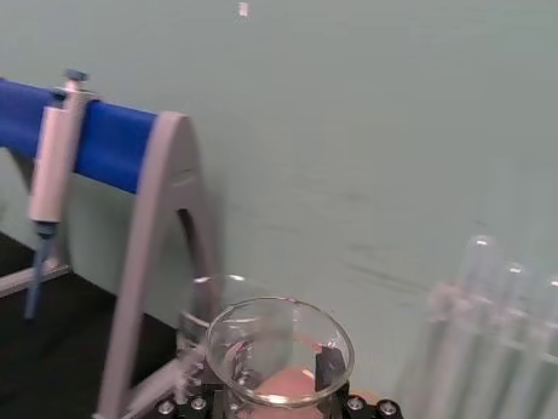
1. The spot at (x=467, y=159) — depth? Measure in metres. Format: JSON
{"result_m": 0.350}
2. Identify whichever of the spot at (x=4, y=259) and the spot at (x=62, y=359) lies farther from the camera. Format: JSON
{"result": "spot at (x=4, y=259)"}
3. Let me check the distance from the spot at (x=488, y=159) to the spot at (x=467, y=159). Measure in metres. Format: JSON
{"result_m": 0.014}
4. Estimate depth: the spot at (x=21, y=343). Measure in metres. Format: JSON
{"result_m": 0.503}
5. Can you tell me whether the spot at (x=488, y=159) or the spot at (x=420, y=351) is closer to the camera? Format: JSON
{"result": "spot at (x=488, y=159)"}
6. Find the depth of the spot at (x=165, y=227). Measure in metres. Format: JSON
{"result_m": 0.392}
7. Quick check: how far is the spot at (x=21, y=343) from the spot at (x=62, y=359)? Measure in metres. Format: JSON
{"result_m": 0.056}
